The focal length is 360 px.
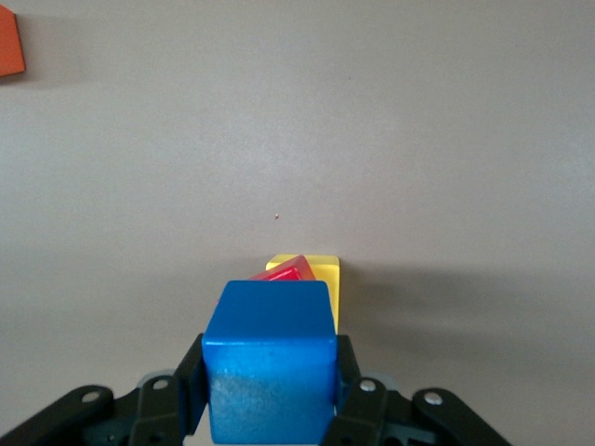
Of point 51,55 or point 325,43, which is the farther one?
point 51,55

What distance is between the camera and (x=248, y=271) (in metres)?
0.290

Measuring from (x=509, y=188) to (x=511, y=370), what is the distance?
14.1 centimetres

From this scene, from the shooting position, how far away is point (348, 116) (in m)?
0.278

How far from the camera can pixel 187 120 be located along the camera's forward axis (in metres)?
0.289

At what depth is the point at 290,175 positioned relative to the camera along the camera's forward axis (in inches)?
11.17

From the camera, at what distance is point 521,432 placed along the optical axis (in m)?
0.278

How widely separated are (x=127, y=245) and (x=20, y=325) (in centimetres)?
12.3

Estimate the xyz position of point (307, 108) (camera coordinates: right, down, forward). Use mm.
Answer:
(6, -91, 280)

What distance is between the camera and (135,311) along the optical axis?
300mm

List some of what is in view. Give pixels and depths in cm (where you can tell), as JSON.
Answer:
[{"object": "blue cube", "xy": [271, 358], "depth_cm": 13.6}, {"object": "red cube", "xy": [284, 271], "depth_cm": 21.3}, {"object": "yellow cube", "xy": [326, 280]}]

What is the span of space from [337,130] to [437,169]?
0.082 meters

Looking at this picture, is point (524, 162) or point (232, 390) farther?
point (524, 162)

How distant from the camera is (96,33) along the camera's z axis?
29.2 centimetres

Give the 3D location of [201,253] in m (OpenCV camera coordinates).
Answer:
(-0.080, 0.023, 0.293)

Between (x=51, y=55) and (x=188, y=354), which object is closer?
(x=188, y=354)

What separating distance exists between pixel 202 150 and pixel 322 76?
0.111 m

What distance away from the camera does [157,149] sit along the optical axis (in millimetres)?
292
